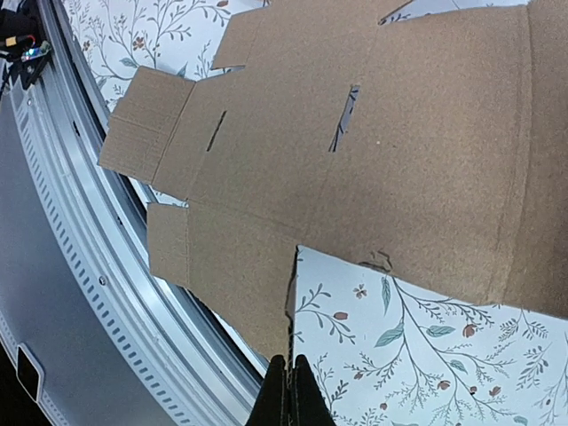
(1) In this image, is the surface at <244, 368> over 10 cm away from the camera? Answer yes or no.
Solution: yes
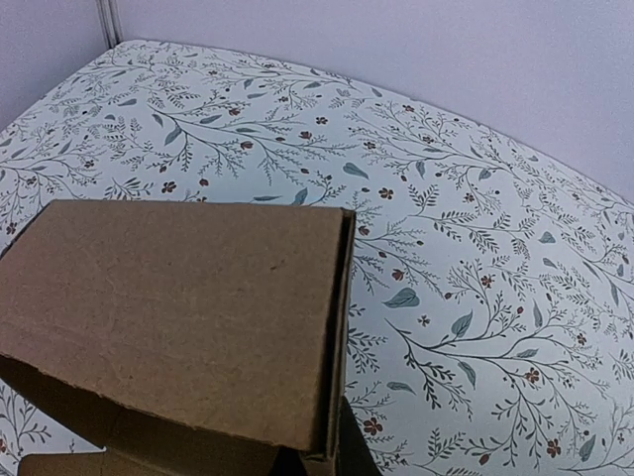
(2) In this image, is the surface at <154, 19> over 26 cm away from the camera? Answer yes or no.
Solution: yes
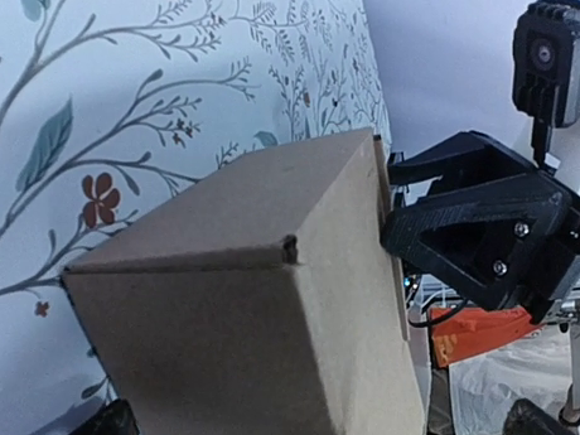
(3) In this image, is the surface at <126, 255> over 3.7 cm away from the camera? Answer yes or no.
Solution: yes
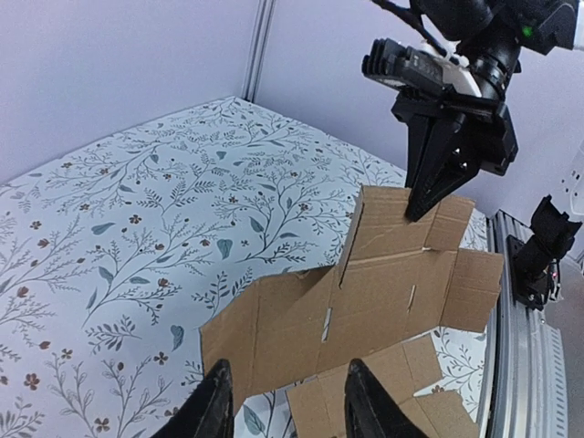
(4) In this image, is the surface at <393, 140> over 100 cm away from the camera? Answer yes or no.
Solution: no
